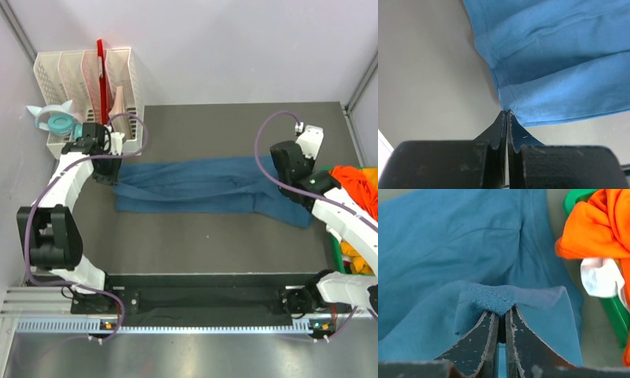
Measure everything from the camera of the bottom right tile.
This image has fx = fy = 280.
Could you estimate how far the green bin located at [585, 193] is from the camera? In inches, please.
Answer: 12.0 in
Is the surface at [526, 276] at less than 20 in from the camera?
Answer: yes
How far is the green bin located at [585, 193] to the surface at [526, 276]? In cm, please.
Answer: 11.7 cm
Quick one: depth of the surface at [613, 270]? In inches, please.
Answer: 10.6 in
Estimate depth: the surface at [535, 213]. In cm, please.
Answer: 35.0 cm
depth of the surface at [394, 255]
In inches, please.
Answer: 13.0 in
